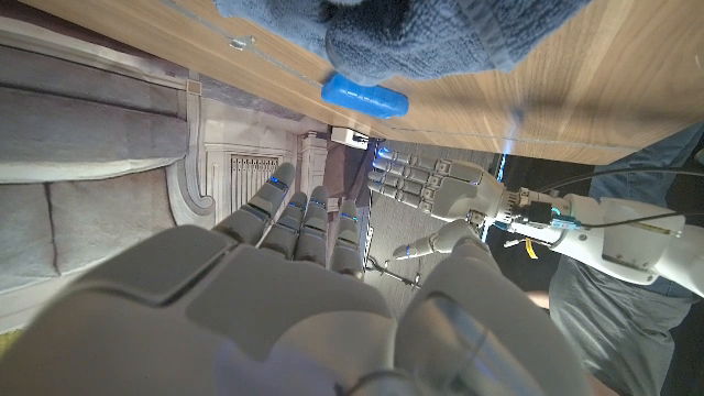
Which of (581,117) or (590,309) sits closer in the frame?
(581,117)

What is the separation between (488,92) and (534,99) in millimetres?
50

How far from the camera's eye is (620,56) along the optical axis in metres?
0.179

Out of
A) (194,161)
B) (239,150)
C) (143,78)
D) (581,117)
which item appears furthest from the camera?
(239,150)

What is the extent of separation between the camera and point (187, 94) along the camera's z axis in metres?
0.513

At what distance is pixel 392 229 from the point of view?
63.00 inches

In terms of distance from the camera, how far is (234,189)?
633mm

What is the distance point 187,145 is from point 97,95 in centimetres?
14.8

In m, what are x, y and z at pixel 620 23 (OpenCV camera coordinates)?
(0.162, -0.103, 0.149)

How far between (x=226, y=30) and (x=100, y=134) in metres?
0.329

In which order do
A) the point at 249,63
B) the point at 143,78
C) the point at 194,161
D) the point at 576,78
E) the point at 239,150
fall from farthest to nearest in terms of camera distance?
the point at 239,150 > the point at 194,161 > the point at 143,78 > the point at 249,63 > the point at 576,78

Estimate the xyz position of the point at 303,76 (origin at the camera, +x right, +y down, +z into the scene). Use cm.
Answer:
(-8.2, -19.1, 38.9)

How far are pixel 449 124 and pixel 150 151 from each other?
594mm

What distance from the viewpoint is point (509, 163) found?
109.2cm

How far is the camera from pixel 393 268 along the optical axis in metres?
1.594

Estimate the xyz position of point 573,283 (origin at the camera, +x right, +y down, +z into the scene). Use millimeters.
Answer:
(722, 234, 805)

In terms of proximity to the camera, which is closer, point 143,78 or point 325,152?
point 143,78

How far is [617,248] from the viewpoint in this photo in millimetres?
327

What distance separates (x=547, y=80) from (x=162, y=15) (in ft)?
1.367

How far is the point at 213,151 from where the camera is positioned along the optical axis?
0.578 metres

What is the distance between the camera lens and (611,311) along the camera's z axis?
73.5 centimetres

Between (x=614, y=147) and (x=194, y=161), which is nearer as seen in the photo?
(x=614, y=147)

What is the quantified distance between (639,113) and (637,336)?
2.578 feet
